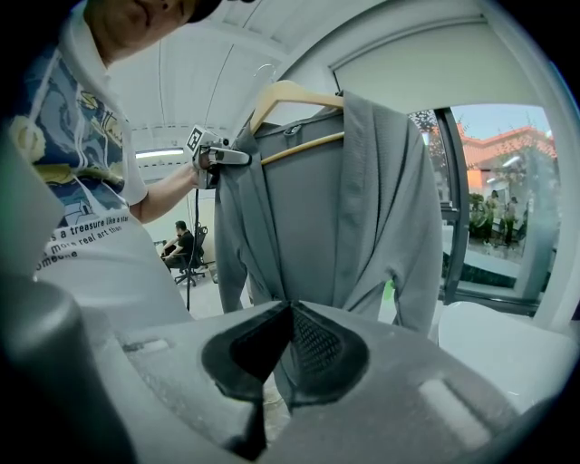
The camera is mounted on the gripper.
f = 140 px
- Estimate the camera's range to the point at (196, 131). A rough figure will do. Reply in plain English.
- Estimated at 25 centimetres.
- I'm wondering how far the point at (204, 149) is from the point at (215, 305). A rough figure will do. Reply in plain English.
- 189 centimetres or so.
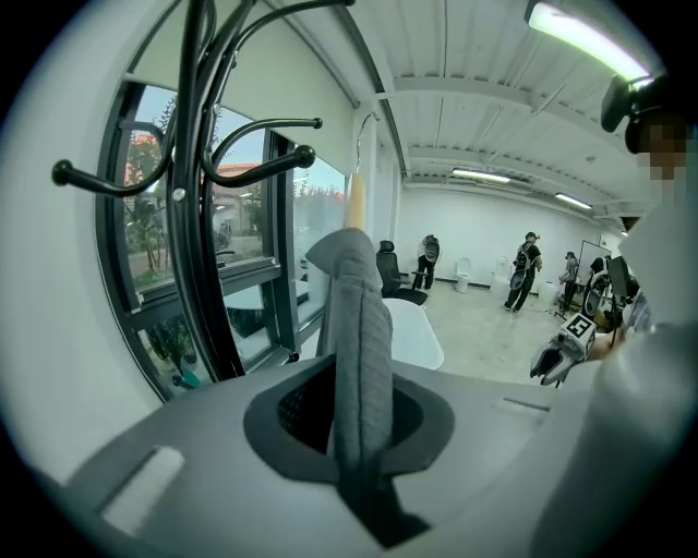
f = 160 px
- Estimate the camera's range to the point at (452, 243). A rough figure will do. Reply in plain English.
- Estimated at 377 centimetres.
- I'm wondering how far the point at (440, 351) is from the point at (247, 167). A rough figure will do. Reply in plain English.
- 145 centimetres or so.
